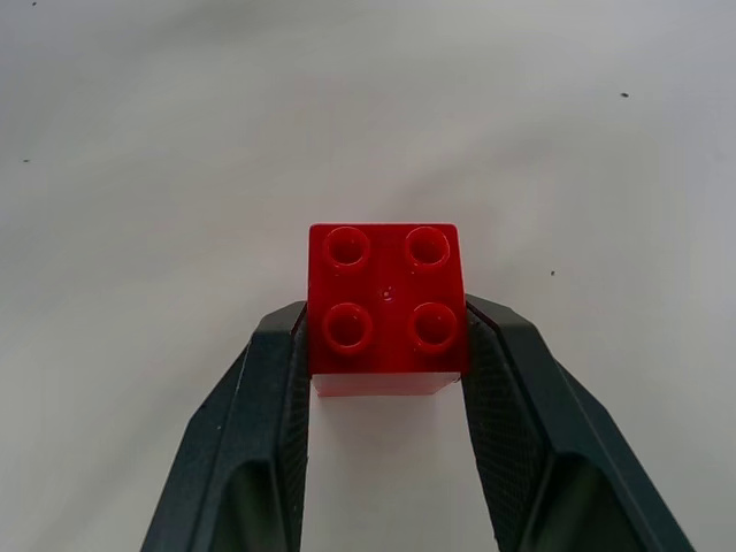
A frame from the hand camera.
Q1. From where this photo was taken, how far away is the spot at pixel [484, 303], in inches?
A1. I'd estimate 3.6 in.

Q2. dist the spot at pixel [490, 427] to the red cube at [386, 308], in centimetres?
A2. 2.8 cm

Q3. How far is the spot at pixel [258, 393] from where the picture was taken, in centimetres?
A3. 6.6 cm from the camera.

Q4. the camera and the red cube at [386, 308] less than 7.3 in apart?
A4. yes

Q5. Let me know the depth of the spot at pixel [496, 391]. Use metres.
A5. I'd say 0.071 m.

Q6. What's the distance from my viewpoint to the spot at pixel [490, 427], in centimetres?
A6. The depth is 7.4 cm.

